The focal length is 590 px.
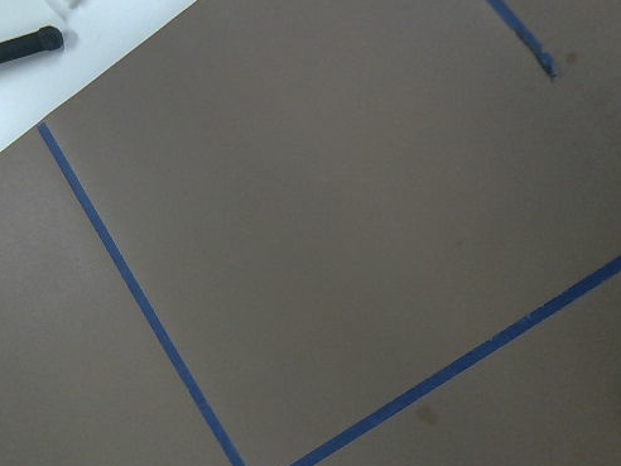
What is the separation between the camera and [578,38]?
0.48 metres

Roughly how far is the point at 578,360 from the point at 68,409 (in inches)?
17.24

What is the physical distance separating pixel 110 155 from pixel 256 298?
0.642 ft

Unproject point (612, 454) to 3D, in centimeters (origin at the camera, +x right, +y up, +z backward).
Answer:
(22.6, -16.5, -45.2)

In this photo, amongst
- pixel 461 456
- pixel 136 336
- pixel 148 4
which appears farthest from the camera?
pixel 148 4

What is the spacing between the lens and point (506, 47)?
489 millimetres

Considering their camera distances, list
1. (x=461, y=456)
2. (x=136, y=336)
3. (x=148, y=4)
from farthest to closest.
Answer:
(x=148, y=4)
(x=136, y=336)
(x=461, y=456)

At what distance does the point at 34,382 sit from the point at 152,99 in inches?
11.31

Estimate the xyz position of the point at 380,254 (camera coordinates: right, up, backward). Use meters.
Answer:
(0.058, -0.018, -0.494)

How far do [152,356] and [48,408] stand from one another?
11.4cm

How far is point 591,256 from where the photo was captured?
18.33 inches

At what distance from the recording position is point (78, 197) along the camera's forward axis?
0.55 metres

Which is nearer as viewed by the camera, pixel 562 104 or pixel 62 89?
pixel 562 104

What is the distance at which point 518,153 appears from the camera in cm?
48.1

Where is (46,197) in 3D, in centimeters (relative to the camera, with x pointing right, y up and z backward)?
(-25.5, 3.4, -55.3)

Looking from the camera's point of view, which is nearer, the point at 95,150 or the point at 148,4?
the point at 95,150

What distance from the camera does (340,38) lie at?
1.689 ft

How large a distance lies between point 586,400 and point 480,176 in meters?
0.19

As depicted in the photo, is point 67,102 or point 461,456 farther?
point 67,102

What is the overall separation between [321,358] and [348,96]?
0.23 metres

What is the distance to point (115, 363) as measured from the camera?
0.53 m

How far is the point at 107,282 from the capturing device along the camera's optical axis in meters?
0.54

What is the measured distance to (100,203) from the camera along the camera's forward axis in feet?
1.78
